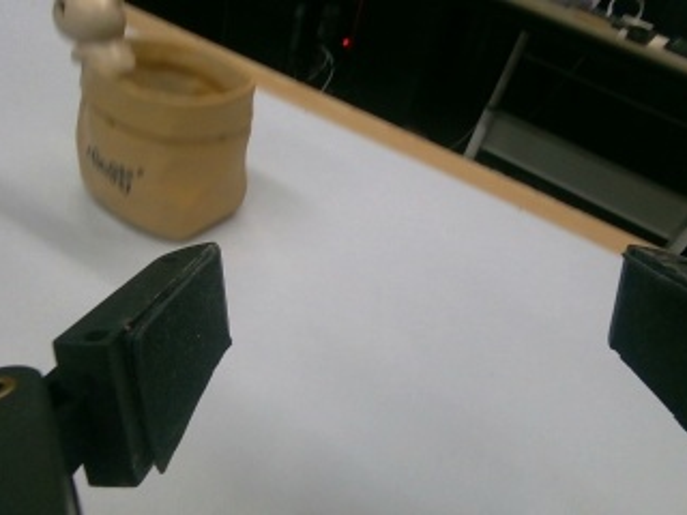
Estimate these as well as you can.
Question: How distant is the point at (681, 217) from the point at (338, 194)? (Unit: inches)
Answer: 59 inches or so.

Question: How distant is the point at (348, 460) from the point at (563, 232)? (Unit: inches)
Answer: 10 inches or so.

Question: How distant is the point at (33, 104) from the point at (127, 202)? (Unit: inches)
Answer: 6 inches or so.

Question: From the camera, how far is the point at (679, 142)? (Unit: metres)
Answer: 1.31 metres from the camera.

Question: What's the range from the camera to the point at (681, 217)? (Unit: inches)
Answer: About 54 inches.

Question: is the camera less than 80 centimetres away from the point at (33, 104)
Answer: yes

